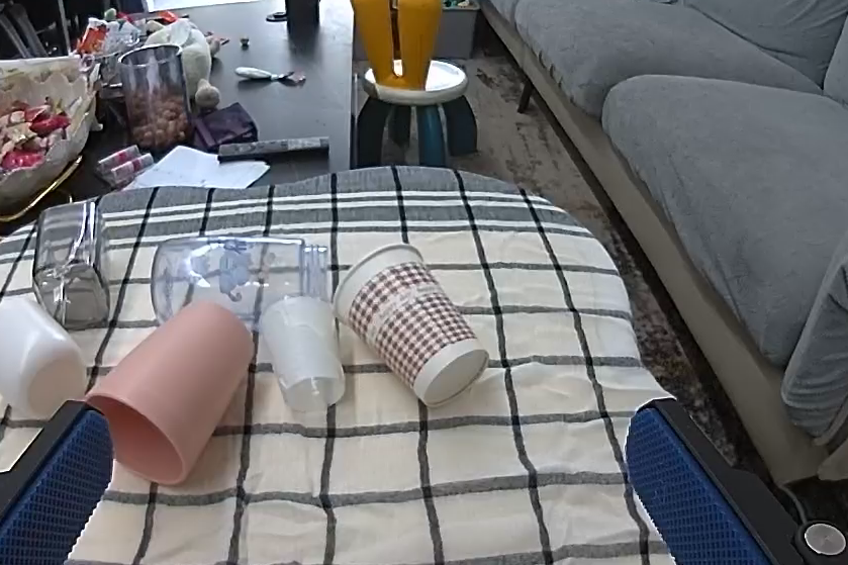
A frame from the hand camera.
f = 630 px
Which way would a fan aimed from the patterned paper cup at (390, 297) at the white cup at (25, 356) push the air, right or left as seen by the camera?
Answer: Left.
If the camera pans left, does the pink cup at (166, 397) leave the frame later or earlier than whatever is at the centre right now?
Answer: Later.
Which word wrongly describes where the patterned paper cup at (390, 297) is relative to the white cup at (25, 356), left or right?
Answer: Left.
